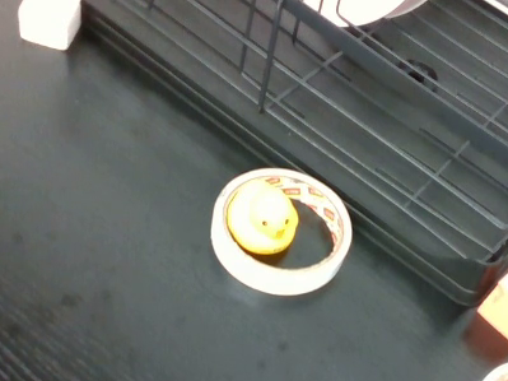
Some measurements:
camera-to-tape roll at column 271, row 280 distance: 48.9 centimetres
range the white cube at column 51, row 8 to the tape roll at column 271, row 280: 26.0 centimetres
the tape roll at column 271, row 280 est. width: 9.1 centimetres
